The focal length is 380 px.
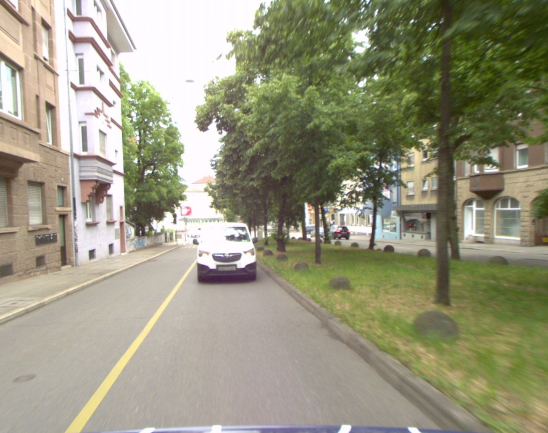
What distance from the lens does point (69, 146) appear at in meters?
16.0

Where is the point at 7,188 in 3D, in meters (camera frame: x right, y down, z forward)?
(-8.77, -0.92, 10.97)

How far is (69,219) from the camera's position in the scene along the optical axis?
51.6ft

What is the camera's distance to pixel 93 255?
63.1 ft

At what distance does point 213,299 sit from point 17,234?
7.46 metres

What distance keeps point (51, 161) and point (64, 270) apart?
4.58 meters

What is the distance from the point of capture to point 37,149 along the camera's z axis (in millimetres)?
11298

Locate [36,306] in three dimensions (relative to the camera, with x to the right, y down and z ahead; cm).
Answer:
(-573, 209, 797)

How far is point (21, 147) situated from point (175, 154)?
83.9ft

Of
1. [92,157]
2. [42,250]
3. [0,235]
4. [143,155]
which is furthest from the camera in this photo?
[143,155]

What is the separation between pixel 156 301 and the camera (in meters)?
8.79

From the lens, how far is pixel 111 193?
22.5 metres

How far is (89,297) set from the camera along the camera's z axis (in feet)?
32.4

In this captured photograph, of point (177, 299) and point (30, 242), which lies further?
point (30, 242)

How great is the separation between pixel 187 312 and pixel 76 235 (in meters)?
11.5

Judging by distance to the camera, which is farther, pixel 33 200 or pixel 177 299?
pixel 33 200

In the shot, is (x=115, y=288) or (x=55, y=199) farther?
(x=55, y=199)

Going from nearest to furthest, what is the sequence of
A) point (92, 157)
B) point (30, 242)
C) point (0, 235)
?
point (0, 235) < point (30, 242) < point (92, 157)

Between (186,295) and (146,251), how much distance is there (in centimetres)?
2142

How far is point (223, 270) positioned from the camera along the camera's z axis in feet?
34.8

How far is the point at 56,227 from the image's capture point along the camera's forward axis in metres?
14.2

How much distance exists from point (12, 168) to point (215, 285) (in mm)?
7299

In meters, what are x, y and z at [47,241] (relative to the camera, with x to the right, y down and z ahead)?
(-9.08, 0.97, 13.42)
